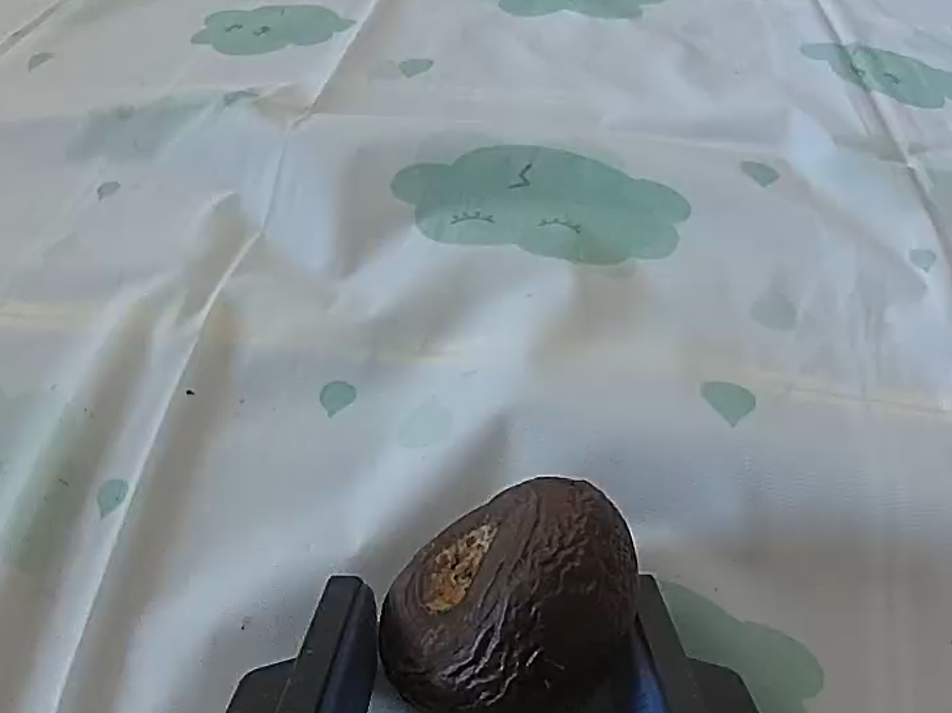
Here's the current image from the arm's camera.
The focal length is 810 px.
**Question:** From where this photo was taken, how far away is the dark wrinkled avocado at column 509, row 623 (inches)? Leave out the unit.
**Answer:** 3.9

**Question:** Could you tell me the width of the dark wrinkled avocado at column 509, row 623 (inches)? Leave out the unit.
**Answer:** 1.5

**Question:** Could you estimate how far the table at column 613, row 58 is from the camera (inches)? Leave out the unit.
**Answer:** 9.9

**Question:** Calculate the distance from the table at column 613, row 58 to the dark wrinkled avocado at column 509, row 623. (in inches) Leave out the unit.
**Answer:** 8.3

